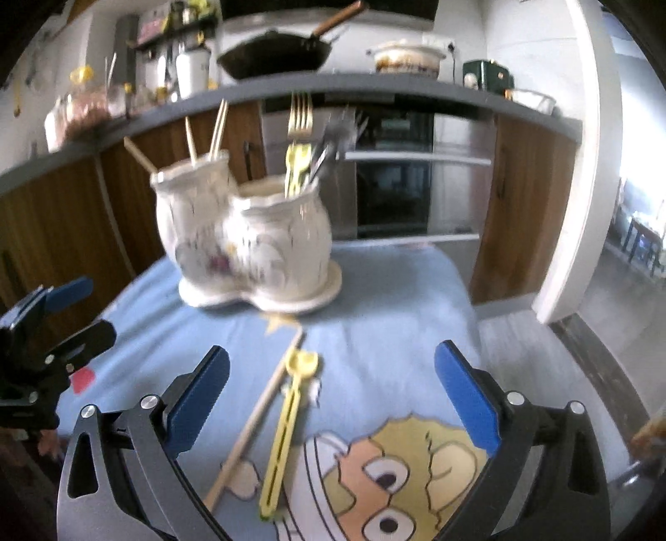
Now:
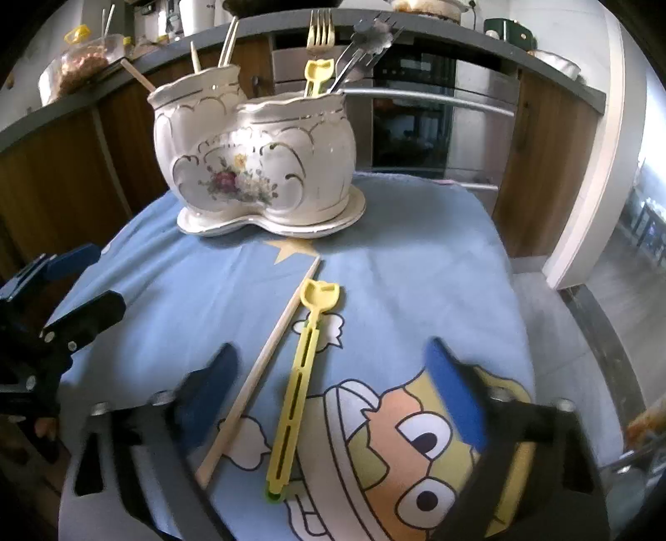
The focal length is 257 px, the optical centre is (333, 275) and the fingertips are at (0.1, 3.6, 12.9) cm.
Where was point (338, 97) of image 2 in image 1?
[313, 193]
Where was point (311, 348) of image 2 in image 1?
[294, 407]
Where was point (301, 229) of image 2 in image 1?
[285, 307]
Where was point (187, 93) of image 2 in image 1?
[185, 182]
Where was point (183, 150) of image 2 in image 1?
[183, 235]
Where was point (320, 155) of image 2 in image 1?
[298, 246]
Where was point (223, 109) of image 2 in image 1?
[216, 199]
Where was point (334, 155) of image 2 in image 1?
[311, 244]
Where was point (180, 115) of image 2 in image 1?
[180, 205]
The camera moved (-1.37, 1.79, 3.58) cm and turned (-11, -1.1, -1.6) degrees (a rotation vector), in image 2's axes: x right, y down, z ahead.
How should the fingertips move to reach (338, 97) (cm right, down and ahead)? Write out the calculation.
Match in image 1: (313, 193)
Lens distortion: too large to triangulate
Estimated depth ~ 14.3 cm
Right of the camera ~ 0.3 cm
Down from the camera ~ -12.0 cm
Offset = (right, down, depth) - fingertips = (0.3, -12.0, 14.3) - (0.1, 3.6, 12.9) = (0.2, -15.6, 1.4) cm
Would the fingertips close on that exact spot? no
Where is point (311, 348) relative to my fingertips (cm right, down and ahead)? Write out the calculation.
Match in image 1: (294, 407)
Lens distortion: too large to triangulate
Estimated depth ~ 13.7 cm
Right of the camera ~ -1.2 cm
Down from the camera ~ 4.1 cm
Offset = (right, down, depth) - fingertips = (-1.2, 4.1, 13.7) - (0.1, 3.6, 12.9) = (-1.3, 0.5, 0.8) cm
Would the fingertips close on that exact spot? maybe
